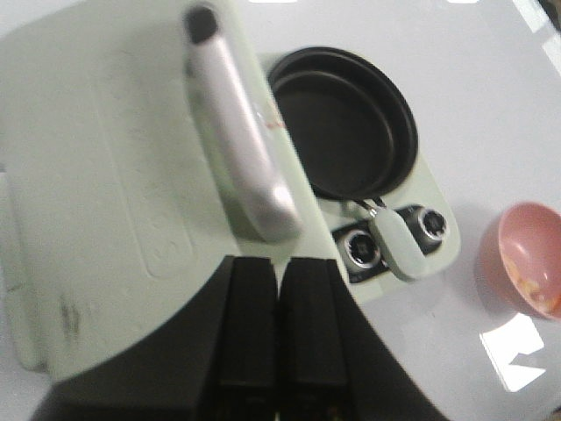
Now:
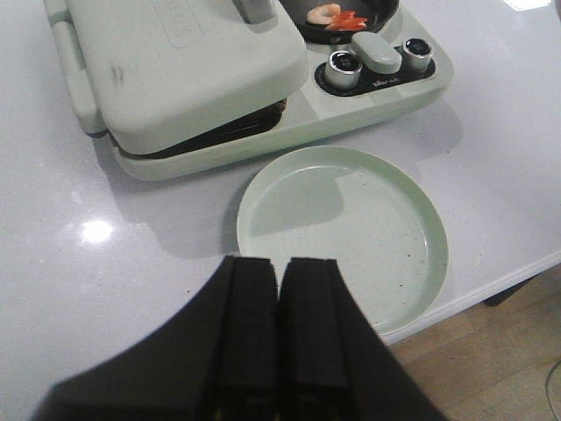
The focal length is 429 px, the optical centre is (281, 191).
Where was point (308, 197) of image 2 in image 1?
hidden
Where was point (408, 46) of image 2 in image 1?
[424, 222]
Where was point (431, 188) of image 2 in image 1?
[416, 364]
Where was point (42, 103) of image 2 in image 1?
out of view
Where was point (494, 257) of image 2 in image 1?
out of view
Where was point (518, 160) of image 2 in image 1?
[492, 325]
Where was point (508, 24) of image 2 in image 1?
[492, 141]
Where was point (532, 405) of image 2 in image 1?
out of view
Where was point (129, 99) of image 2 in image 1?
hidden
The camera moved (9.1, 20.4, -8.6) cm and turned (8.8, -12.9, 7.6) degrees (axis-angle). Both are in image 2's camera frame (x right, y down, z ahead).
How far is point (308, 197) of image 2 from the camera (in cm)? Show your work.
Match in image 1: hidden, so can't triangulate
Depth by eye ≈ 40.6 cm
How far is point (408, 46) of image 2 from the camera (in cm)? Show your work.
Match in image 1: (424, 222)
Lens distortion: small
With the camera's turn undone = (424, 222) rotated by (-8.8, 12.9, -7.6) degrees = (555, 268)
Shift in y = 268 - 46 = 222 px
Pixels from centre = 268 - 191 = 77 px
Depth = (focal length × move down - pixels from centre × move ahead) / shift = (429 × 20.4 - 77 × (-8.6)) / 222 = (8751.6 - (-662.2)) / 222 = 9413.8 / 222 = 42.4 cm
